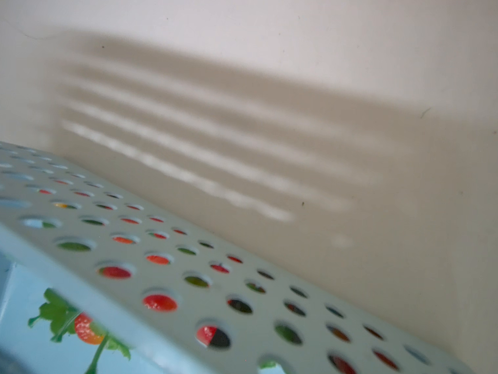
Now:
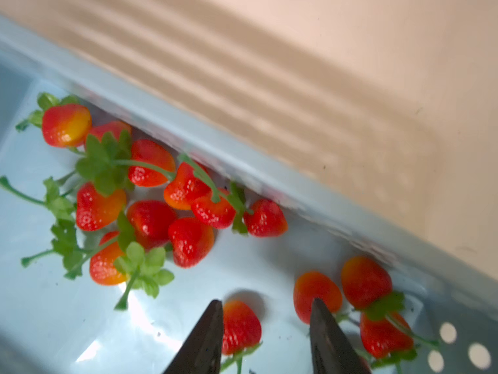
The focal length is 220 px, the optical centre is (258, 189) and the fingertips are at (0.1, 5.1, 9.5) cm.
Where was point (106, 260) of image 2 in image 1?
[85, 322]
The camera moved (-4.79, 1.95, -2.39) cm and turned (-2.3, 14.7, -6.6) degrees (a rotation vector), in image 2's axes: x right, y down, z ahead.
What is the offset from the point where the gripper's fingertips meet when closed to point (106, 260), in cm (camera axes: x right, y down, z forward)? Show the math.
Same point in image 1: (85, 322)
Lens distortion: small
With the camera's turn undone = (85, 322) rotated by (2.3, -14.7, 6.6) degrees = (-46, 319)
Shift in x = -46 - 106 = -152 px
Pixels from centre = -46 - 258 = -304 px
Depth = (focal length * move right - pixels from centre * move ahead) / shift = (220 * (-4.79) - (-304) * (-2.39)) / (-152) = (-1053.8 - 726.56) / (-152) = -1780.36 / (-152) = 11.7 cm
Right of the camera ~ -8.1 cm
Down from the camera ~ 3.5 cm
From the fingertips = (right, down, depth) - fingertips = (-8.1, 3.5, 11.7) - (0.1, 5.1, 9.5) = (-8.2, -1.6, 2.2) cm
Would closing now pinch that exact spot? no
